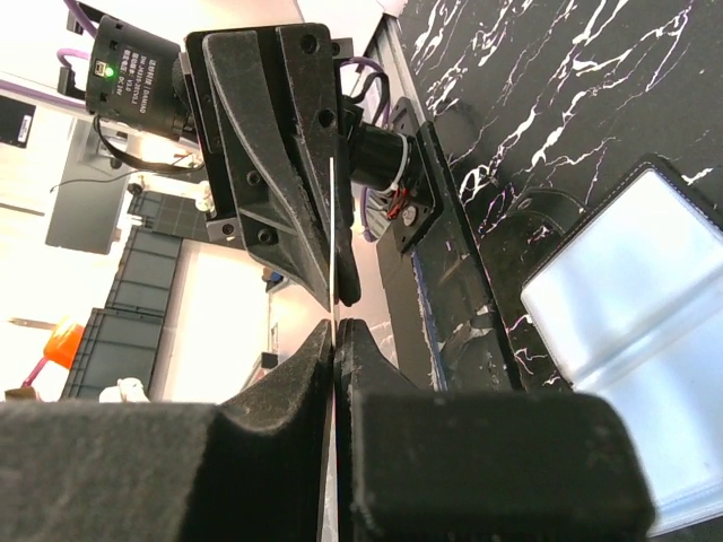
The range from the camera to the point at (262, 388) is 3.4 inches.
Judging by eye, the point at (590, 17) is 11.0 inches from the camera.
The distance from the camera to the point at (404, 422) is 1.4 inches.
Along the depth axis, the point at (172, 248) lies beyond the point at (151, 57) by 94.9 inches.
